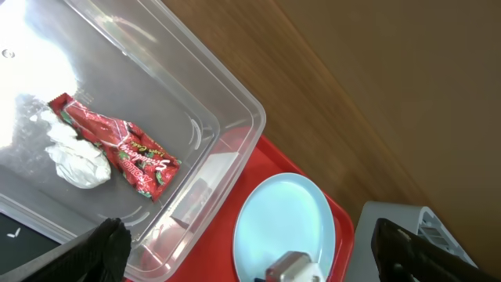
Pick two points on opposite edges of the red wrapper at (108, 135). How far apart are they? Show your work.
Physical size ≈ 13.6 cm
Opposite edges: (59, 96), (169, 184)
Size in pixels = sqrt((169 - 59)^2 + (184 - 96)^2) = 141 px
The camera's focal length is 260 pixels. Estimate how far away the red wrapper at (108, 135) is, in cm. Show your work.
Depth = focal length * physical size / size in pixels = 260 * 13.6 / 141 = 25.1 cm
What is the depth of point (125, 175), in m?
0.263
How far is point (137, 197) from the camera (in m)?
0.275
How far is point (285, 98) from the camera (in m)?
0.429
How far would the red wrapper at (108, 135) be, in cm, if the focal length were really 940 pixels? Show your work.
Depth = focal length * physical size / size in pixels = 940 * 13.6 / 141 = 90.7 cm
